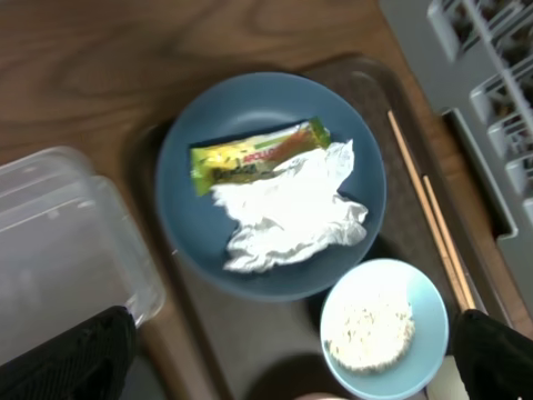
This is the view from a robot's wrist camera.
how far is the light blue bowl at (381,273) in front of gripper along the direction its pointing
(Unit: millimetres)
204 millimetres
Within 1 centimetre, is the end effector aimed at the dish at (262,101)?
no
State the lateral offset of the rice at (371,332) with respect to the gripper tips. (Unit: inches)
3.0 inches to the right
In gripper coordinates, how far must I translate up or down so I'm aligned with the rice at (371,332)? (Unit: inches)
7.6 inches down
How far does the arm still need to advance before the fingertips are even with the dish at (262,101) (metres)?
0.285 metres
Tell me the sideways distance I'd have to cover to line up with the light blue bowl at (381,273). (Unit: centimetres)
8.3 centimetres to the right
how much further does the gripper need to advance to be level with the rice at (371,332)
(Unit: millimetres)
184 millimetres
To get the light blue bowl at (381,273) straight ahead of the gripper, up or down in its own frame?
down
